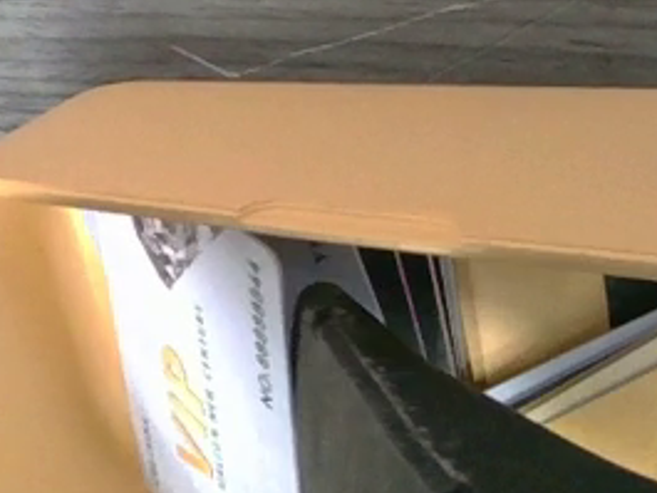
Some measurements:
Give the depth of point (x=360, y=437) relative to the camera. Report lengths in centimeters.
About 10.5 centimeters.
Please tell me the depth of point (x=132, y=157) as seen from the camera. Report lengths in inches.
Looks like 5.2 inches.
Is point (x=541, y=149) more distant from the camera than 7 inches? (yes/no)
No
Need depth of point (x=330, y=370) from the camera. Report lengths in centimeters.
The camera is 12.0 centimeters from point (x=330, y=370).
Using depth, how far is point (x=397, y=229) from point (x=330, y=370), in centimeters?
I'd say 2.2 centimeters.
